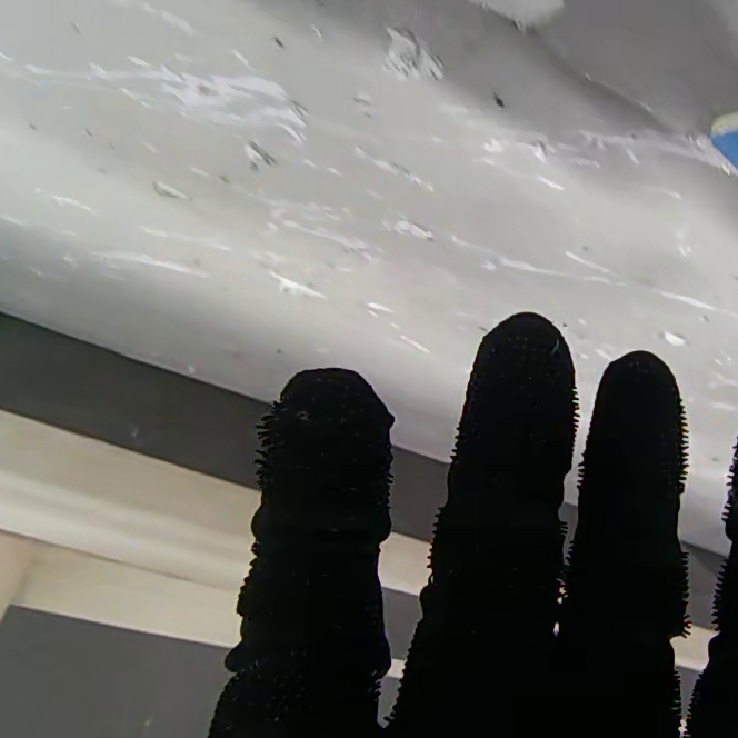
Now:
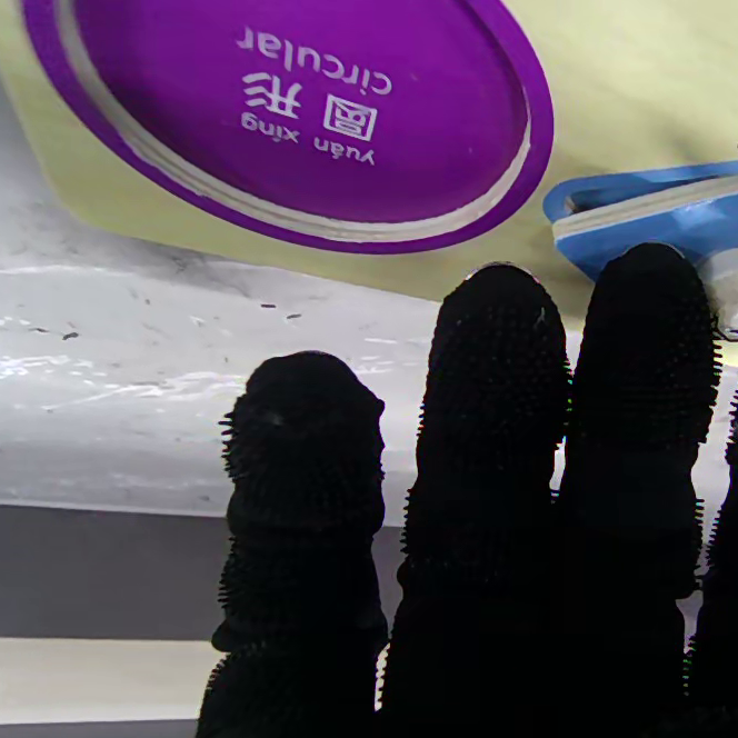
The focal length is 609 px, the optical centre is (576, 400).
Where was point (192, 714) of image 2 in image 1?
hidden
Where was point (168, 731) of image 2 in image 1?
hidden
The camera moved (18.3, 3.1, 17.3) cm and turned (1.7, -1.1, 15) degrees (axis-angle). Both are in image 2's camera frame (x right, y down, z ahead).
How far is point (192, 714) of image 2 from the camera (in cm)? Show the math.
Same point in image 1: hidden, so can't triangulate
Depth by eye ≈ 31.0 cm
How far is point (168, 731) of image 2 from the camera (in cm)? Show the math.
Same point in image 1: hidden, so can't triangulate
Depth by eye ≈ 30.4 cm
